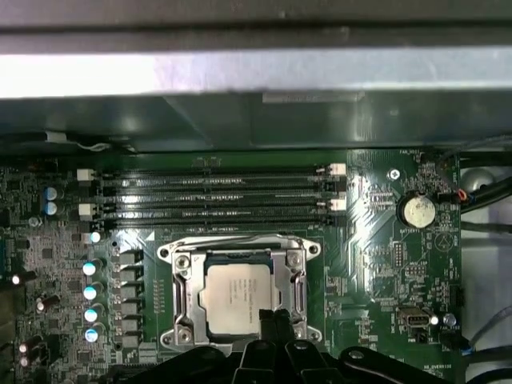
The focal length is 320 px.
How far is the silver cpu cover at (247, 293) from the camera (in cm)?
19.7
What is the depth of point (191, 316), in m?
0.195
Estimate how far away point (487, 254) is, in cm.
21.8
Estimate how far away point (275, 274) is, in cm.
19.4
